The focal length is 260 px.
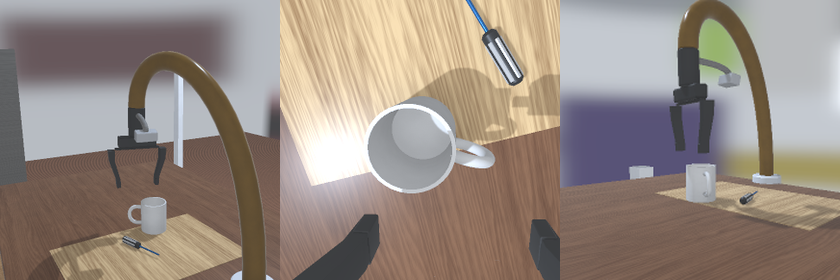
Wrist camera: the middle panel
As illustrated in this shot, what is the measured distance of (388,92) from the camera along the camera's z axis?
26.4cm

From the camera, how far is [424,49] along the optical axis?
0.816ft

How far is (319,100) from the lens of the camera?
27.6 centimetres

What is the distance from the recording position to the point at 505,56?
224 mm

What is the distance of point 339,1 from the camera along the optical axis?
249 mm

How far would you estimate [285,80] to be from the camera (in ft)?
0.90

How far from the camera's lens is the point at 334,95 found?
27.2 centimetres

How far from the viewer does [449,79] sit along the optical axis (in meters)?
0.25

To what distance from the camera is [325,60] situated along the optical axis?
0.27 meters
